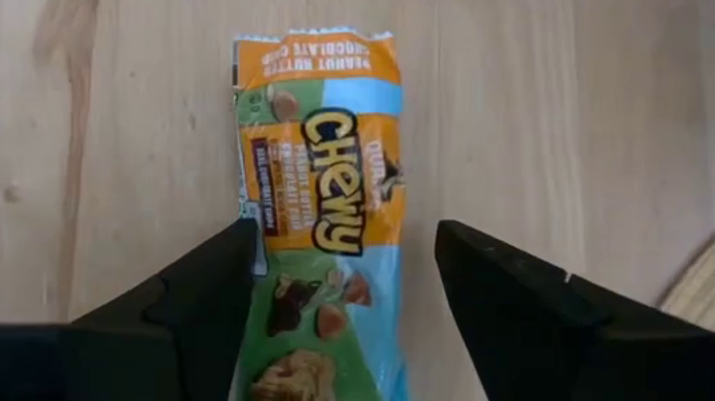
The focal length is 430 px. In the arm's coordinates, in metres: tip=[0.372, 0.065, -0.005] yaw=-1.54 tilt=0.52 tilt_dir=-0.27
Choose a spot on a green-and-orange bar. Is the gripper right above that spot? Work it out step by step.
Green-and-orange bar: at (317, 259)
Spot straight below the gripper: (346, 237)
Gap right in the picture ~ -0.011 m
Gap up in the picture ~ -0.004 m
Picture right, in the arm's axes = (cos(yaw), sin(yaw)) = (cos(-1.54), sin(-1.54)) = (0.031, -1.000)
Picture up, in the arm's axes = (-sin(yaw), cos(yaw)) = (1.000, 0.031)
Move = gap right * picture right + gap up * picture up = -0.011 * (0.031, -1.000) + (-0.004) * (1.000, 0.031) = (-0.004, 0.011) m
Goal = tip + move = (0.372, 0.065) + (-0.004, 0.011) = (0.368, 0.076) m
Length of the move = sqrt((-0.004)**2 + 0.011**2) = 0.012 m
Lined up (within 0.02 m)? 0.012 < 0.02, so yes
